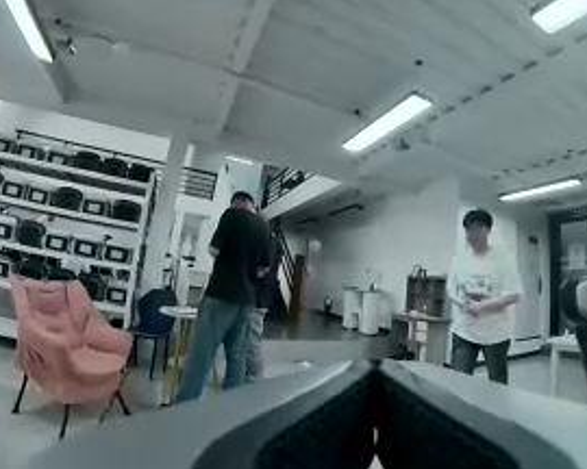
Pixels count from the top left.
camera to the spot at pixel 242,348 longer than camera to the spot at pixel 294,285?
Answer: no
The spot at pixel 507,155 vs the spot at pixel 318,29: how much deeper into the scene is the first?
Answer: 1.37 m
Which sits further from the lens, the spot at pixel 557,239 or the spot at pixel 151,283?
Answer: the spot at pixel 557,239
